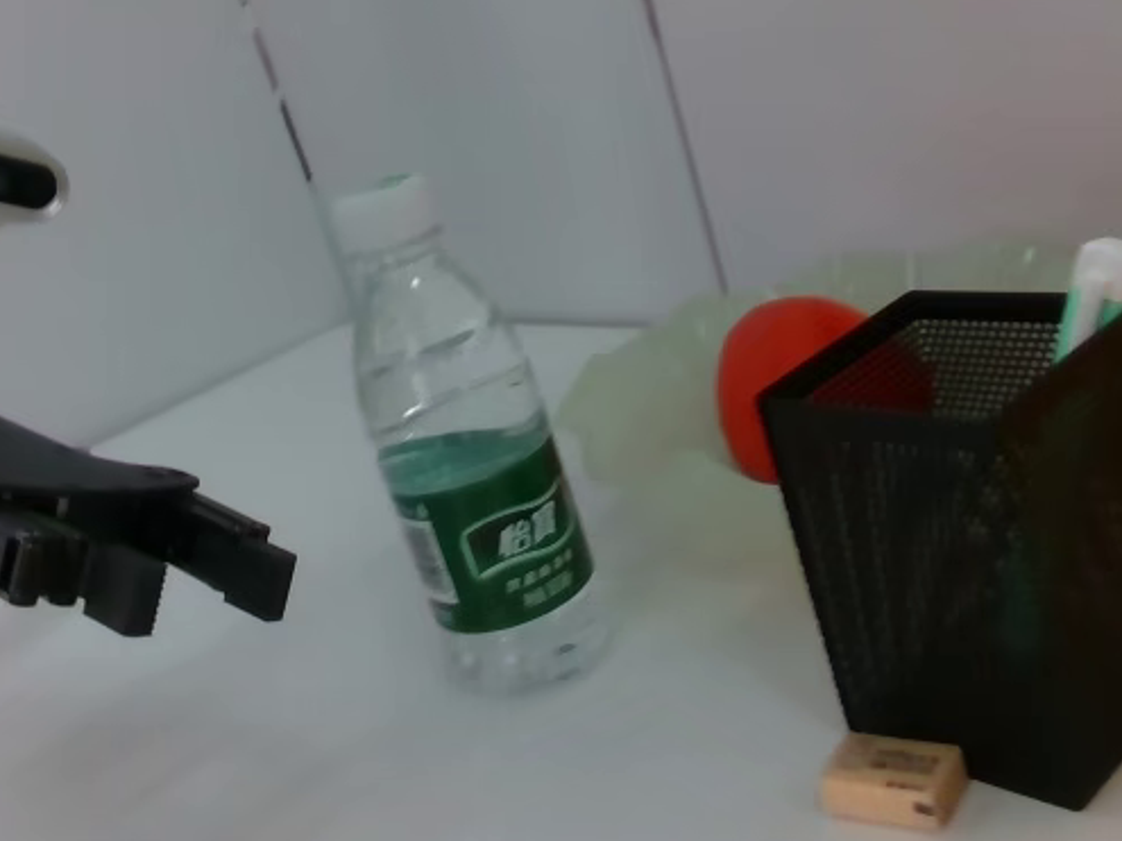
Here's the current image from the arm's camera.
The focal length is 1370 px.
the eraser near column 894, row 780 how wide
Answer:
0.023 meters
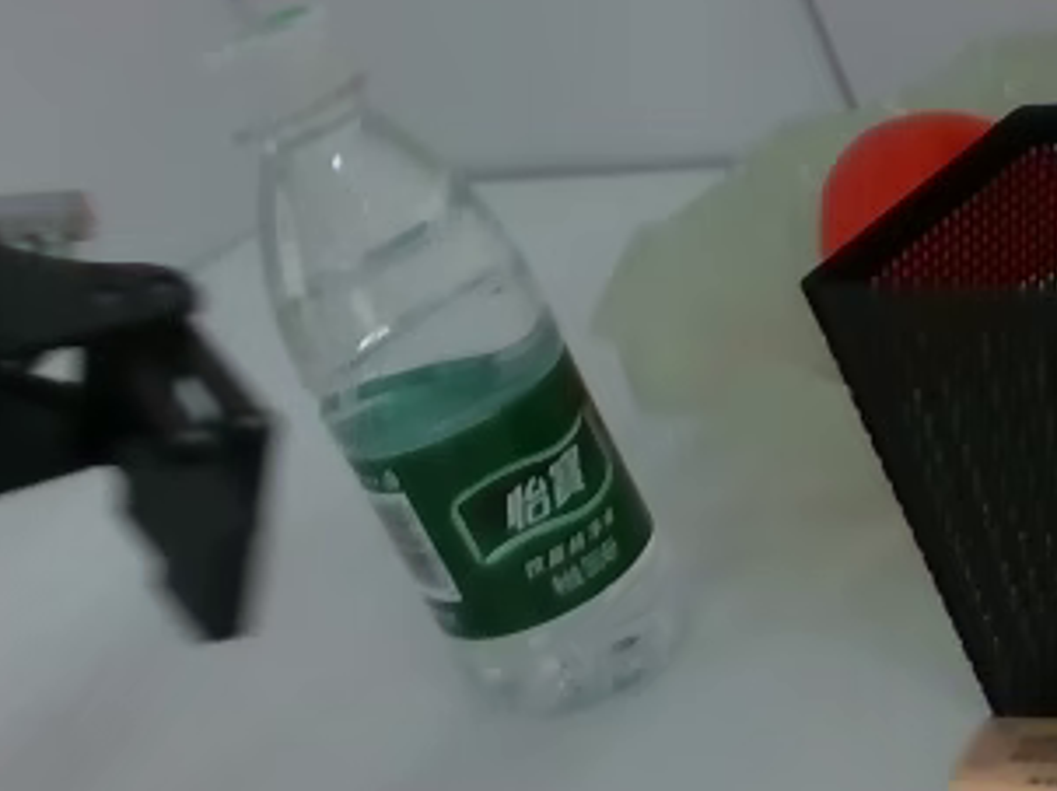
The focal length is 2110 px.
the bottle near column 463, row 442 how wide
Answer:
0.059 meters
